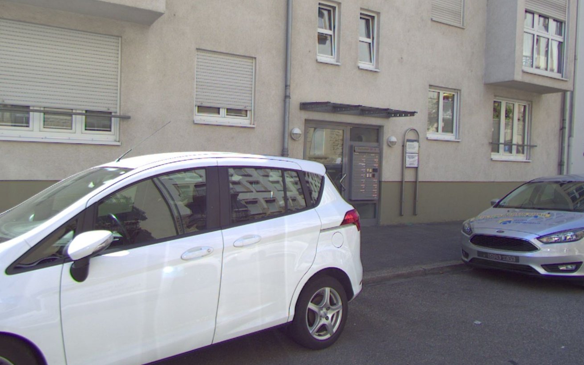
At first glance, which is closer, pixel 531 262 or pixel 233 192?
pixel 233 192

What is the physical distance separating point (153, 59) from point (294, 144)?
126 inches

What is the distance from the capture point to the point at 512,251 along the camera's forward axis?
6.08 metres

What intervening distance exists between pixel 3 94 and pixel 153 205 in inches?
149

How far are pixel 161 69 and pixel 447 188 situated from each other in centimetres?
790

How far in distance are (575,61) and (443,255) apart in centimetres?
1106

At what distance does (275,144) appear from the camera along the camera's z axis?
8623mm

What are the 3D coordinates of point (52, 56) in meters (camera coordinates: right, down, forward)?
(-3.64, -1.84, 6.29)

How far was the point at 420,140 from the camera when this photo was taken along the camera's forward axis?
433 inches

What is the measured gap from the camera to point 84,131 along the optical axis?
21.9 feet

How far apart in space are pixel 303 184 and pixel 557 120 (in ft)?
44.0

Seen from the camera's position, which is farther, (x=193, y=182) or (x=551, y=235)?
(x=551, y=235)

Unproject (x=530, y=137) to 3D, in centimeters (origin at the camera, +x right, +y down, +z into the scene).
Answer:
(692, -128, 1370)

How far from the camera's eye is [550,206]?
6.65m

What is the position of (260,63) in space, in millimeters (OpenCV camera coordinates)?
(-625, -2208, 8354)

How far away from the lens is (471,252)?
21.3 ft

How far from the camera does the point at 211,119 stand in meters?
7.87

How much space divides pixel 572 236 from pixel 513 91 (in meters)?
8.21

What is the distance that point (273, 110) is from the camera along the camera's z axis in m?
8.54

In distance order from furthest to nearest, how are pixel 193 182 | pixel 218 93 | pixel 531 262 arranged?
pixel 218 93, pixel 531 262, pixel 193 182

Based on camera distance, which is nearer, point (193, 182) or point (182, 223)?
point (193, 182)

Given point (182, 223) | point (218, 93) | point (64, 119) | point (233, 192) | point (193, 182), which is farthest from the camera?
point (218, 93)

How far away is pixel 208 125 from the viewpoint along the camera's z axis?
25.5ft
